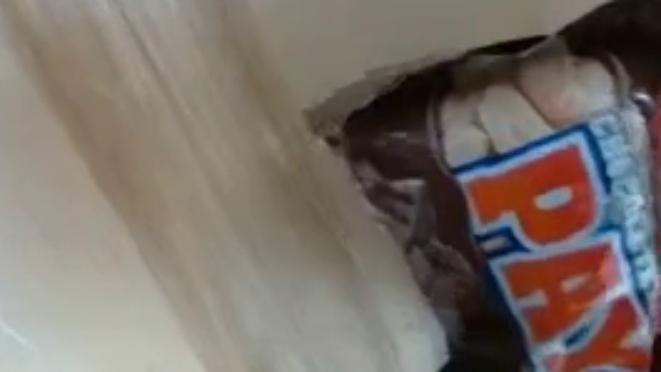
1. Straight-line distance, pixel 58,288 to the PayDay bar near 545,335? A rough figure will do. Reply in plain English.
The distance of pixel 58,288 from the PayDay bar near 545,335 is about 6 cm.
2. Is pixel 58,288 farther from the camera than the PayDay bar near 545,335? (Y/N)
Y.
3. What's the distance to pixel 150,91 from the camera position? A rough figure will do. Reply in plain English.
Relative to the camera, pixel 150,91 sits at a depth of 10 cm.
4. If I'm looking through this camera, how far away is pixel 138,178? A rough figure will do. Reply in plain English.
Along the camera's viewing axis, pixel 138,178 is 11 cm out.
